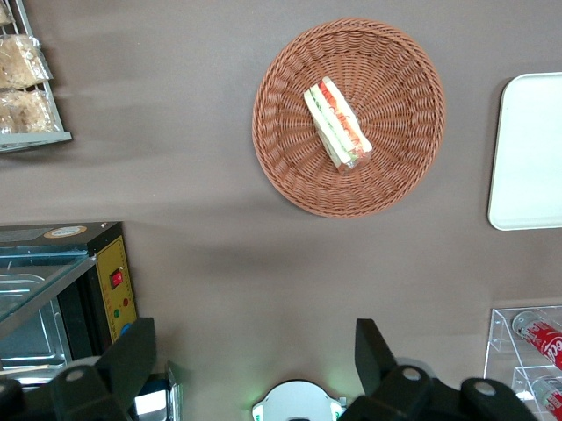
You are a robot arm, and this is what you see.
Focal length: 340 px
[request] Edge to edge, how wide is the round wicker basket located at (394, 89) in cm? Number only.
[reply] 29.1
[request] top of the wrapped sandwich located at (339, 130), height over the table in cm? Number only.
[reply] 13.1
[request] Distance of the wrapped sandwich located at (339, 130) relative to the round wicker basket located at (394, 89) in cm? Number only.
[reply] 14.8
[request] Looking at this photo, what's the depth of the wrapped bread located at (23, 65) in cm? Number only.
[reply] 50.0
